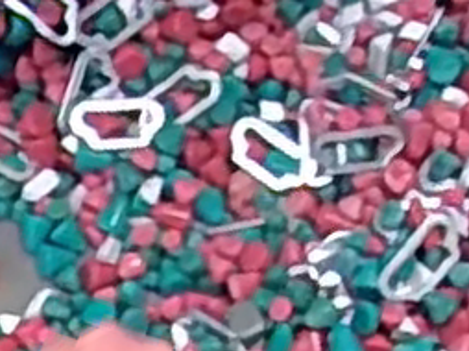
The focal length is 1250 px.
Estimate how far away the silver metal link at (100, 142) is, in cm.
52.5
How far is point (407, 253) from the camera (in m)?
0.482
